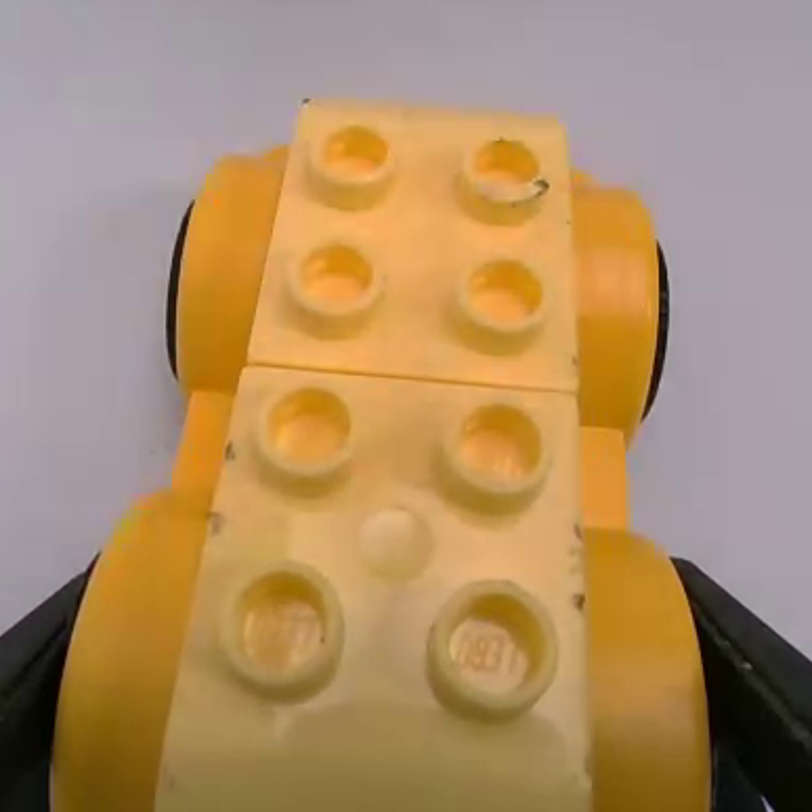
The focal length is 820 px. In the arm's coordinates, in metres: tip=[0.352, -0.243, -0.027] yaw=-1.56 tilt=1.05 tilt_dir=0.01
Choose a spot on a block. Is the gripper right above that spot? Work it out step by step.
Block: at (420, 250)
Where the gripper would land: (378, 613)
Error right in the image ~ 0.004 m
Error up in the image ~ 0.027 m
Image right, in the arm's axes = (cos(yaw), sin(yaw)) = (cos(-1.56), sin(-1.56)) = (0.011, -1.000)
Image up, in the arm's axes = (-sin(yaw), cos(yaw)) = (1.000, 0.011)
Move = error right * image right + error up * image up = 0.004 * (0.011, -1.000) + 0.027 * (1.000, 0.011) = (0.027, -0.004) m
Goal = tip + move = (0.352, -0.243) + (0.027, -0.004) = (0.379, -0.247) m
Length of the move = sqrt(0.027**2 + (-0.004)**2) = 0.027 m
Lined up (within 0.02 m)? 0.027 >= 0.02, so no
